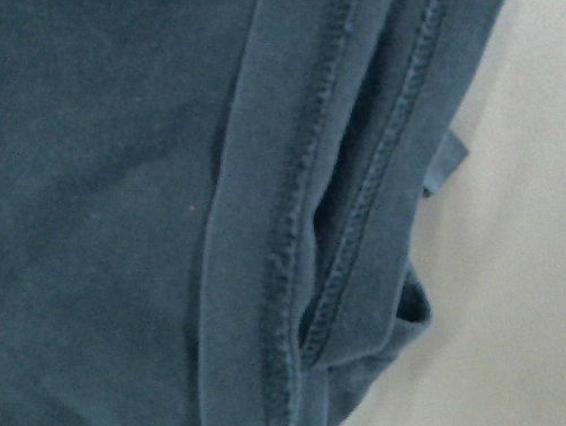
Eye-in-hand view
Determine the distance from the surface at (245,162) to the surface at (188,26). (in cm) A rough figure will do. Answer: 3 centimetres
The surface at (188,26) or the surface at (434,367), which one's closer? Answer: the surface at (188,26)
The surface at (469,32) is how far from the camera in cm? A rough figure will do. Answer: 12 centimetres
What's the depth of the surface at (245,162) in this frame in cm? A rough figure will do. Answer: 13 centimetres
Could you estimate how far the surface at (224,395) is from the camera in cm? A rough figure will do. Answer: 14 centimetres
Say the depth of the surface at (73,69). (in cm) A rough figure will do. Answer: 12 centimetres
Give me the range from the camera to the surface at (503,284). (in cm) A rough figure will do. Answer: 16 centimetres
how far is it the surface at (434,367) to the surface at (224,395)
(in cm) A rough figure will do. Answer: 7 centimetres
